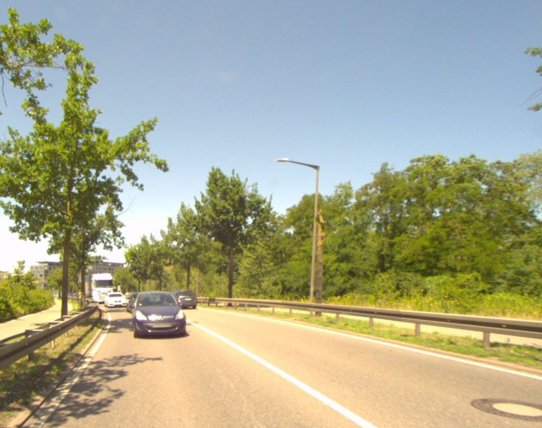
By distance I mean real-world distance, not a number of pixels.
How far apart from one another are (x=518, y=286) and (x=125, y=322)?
24.8 meters

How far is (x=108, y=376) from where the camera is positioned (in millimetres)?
6503

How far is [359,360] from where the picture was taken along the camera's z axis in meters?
8.64

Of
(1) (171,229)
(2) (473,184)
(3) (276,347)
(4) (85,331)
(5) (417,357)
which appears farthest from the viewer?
(1) (171,229)

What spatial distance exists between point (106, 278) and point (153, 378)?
4316 cm

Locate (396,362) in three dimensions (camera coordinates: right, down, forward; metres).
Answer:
(2.54, 3.11, 8.51)

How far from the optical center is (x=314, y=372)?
7400 millimetres

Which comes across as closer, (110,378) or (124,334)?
(110,378)

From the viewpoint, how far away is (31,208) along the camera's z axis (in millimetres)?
14046

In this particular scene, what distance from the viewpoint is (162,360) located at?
817 cm

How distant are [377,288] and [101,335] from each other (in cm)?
1997

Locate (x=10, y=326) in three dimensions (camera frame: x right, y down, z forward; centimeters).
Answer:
(-1056, 436, 1334)

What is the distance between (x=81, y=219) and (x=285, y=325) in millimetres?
9023

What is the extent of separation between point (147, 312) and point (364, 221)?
97.3ft

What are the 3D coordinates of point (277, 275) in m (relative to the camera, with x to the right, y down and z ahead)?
(0.54, 6.98, 45.03)

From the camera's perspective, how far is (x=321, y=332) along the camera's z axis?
13.5m

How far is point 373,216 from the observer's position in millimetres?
38284

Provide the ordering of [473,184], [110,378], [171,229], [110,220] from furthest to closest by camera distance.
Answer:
[171,229] > [473,184] > [110,220] > [110,378]

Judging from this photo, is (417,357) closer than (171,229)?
Yes

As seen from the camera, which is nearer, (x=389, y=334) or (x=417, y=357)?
(x=417, y=357)

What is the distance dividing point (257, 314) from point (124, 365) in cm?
1314

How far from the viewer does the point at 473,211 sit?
3105 cm

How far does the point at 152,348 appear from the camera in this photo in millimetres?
9682
